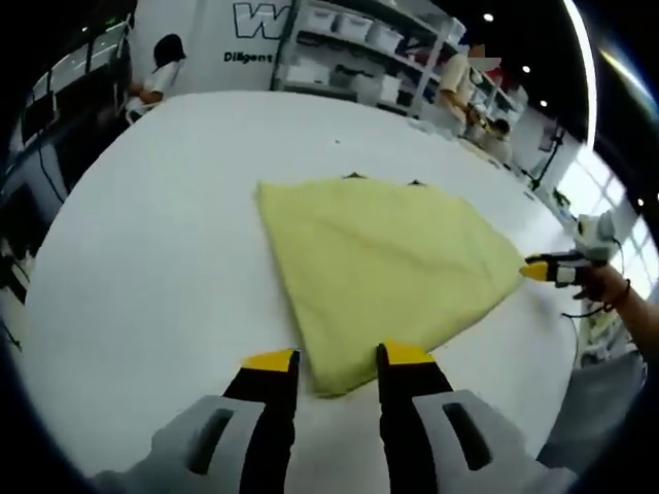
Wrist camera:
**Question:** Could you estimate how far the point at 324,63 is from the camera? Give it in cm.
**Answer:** About 186.2 centimetres

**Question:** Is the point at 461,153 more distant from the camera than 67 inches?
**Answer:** No

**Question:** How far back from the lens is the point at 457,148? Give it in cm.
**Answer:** About 84.7 centimetres

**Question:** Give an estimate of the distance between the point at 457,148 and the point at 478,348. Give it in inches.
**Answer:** About 39.4 inches

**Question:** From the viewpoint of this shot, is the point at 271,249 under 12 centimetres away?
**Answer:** No

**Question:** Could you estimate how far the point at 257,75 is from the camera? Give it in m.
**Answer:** About 1.705 metres

